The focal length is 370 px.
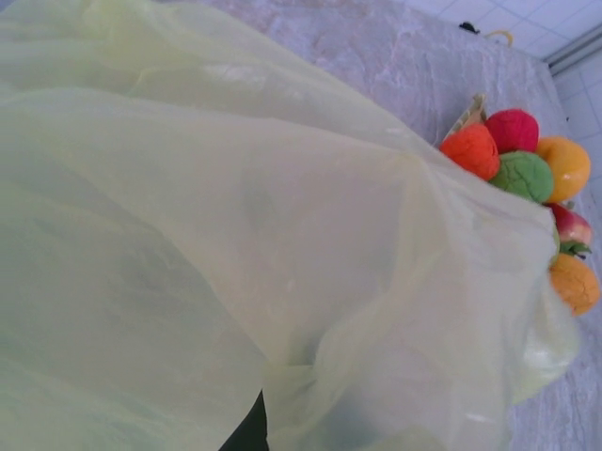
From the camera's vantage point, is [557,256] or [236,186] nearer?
[236,186]

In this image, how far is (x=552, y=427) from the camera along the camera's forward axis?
1.295 ft

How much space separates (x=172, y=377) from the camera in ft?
0.69

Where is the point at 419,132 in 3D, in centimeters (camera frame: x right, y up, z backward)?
(13.4, 10.6, -41.3)

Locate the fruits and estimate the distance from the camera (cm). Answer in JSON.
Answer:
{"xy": [522, 174], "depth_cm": 37.8}

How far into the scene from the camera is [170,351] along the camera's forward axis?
21.3cm

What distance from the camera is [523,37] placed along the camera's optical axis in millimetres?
614

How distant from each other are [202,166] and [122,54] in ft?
0.29

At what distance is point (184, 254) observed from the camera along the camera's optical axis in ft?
0.77

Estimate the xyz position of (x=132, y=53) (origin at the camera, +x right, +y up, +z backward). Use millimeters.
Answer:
(-111, 116, -243)

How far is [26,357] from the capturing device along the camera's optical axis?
7.04 inches

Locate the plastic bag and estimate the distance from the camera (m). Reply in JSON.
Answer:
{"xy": [235, 235], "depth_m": 0.250}

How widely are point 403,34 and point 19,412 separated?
0.50 m

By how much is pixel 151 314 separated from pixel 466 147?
0.32m

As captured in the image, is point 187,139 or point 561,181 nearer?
point 187,139

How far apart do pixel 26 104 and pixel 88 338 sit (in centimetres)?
13.8

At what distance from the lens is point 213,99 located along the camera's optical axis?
260 mm

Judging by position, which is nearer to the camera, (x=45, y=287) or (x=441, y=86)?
(x=45, y=287)

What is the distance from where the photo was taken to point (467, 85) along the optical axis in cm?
49.5
